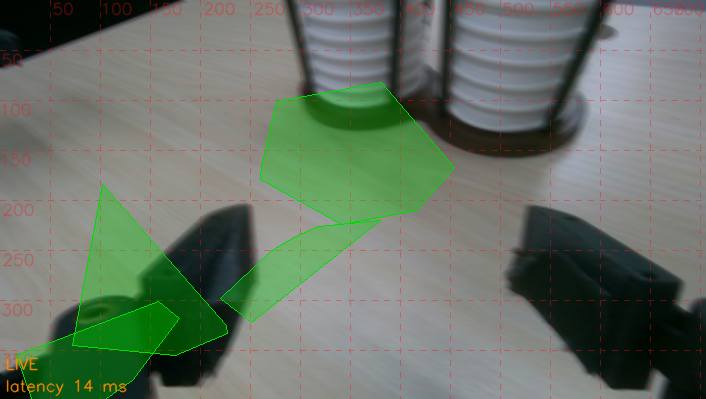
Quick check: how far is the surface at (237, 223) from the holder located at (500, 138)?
Close to 18.4 centimeters.
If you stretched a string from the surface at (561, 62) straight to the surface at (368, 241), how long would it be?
Roughly 14.0 centimeters in a straight line.
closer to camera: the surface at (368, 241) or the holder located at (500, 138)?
The surface at (368, 241) sits closer.
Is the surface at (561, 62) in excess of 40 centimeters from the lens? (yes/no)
no
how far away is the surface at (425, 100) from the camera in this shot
That's 26.1 centimeters.
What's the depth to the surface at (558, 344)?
14.4 centimeters or so.
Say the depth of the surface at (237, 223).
Maybe 8.7 centimeters.
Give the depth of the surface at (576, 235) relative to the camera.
Roughly 7.8 centimeters from the viewpoint.
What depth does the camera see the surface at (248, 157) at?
I'd estimate 25.6 centimeters.
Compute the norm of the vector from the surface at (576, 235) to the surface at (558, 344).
Straight line: 9.0 centimeters.
